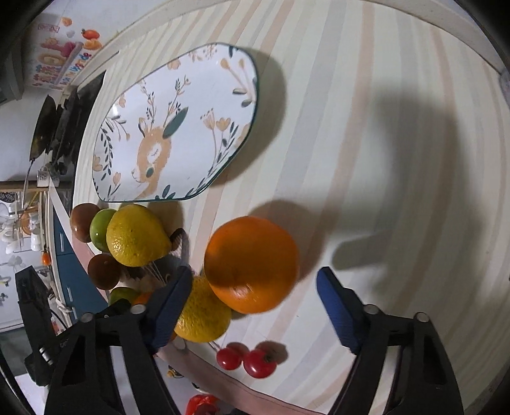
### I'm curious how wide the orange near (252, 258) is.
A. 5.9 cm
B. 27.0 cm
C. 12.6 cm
A.

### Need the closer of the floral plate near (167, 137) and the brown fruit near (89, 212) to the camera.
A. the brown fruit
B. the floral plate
B.

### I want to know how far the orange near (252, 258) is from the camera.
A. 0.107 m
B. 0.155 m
A.

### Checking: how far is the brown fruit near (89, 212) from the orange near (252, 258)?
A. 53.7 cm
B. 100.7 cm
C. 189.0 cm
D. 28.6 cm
D.

